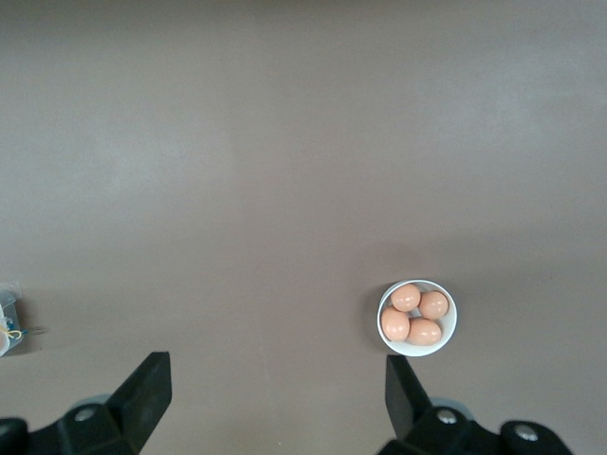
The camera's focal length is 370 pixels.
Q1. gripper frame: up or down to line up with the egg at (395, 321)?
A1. For pointing at the egg at (395, 321), the required vertical shift in the end effector's frame is down.

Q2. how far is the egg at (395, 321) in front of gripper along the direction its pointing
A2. Estimated 36.7 cm.

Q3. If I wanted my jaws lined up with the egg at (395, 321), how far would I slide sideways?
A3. 14.7 cm to the right to line up with the egg at (395, 321).

